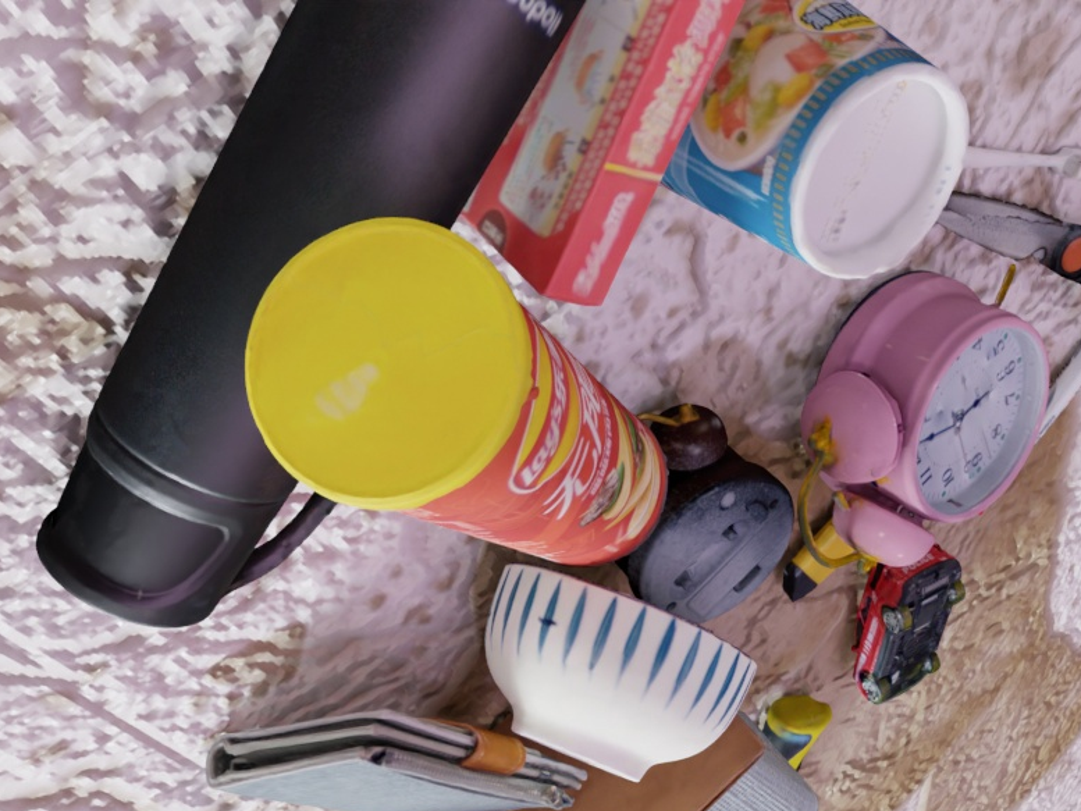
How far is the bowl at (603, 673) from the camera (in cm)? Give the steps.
Edge pixels: (489, 608), (739, 712)
Actual span parallel to the image plane ≈ 11.5 cm
Apparent span = √((739 − 489)² + (712 − 608)²) = 271 px
Focal length ≈ 1280 px
Depth = focal length × actual span ÷ apparent span = 1280 × 11.5 ÷ 271 = 54.3 cm
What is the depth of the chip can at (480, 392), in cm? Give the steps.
Edge pixels: (310, 243), (608, 562)
Actual span parallel to the image plane ≈ 14.0 cm
Apparent span = √((608 − 310)² + (562 − 243)²) = 437 px
Depth = focal length × actual span ÷ apparent span = 1280 × 14.0 ÷ 437 = 41.0 cm
